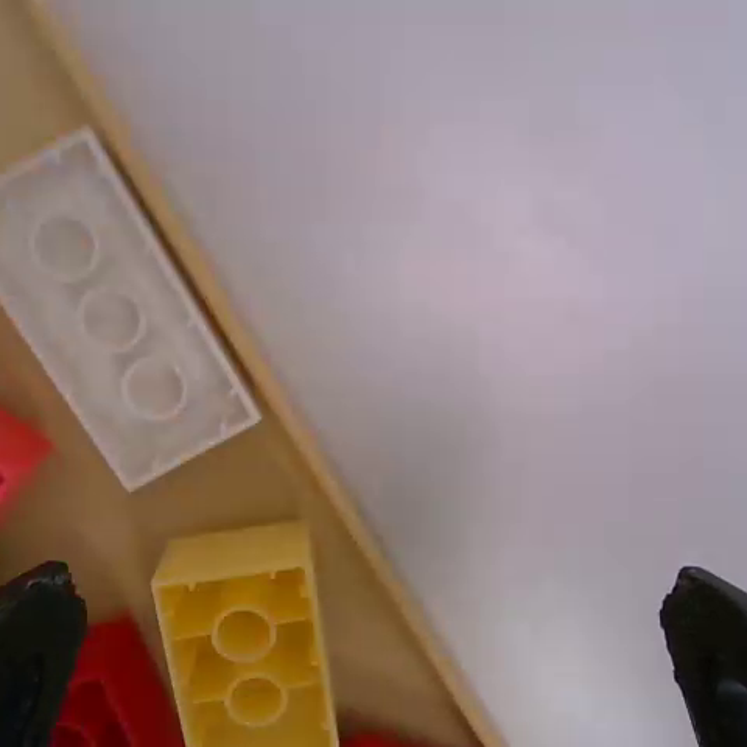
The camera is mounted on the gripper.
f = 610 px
- Would a rightward swipe starting at the small yellow block near 235,592, as seen by the camera, head toward the white block near 55,234?
= no
- Suppose the frame gets spun around a half turn. Would the small yellow block near 235,592 then be to the left or right of the white block near 55,234?
= left
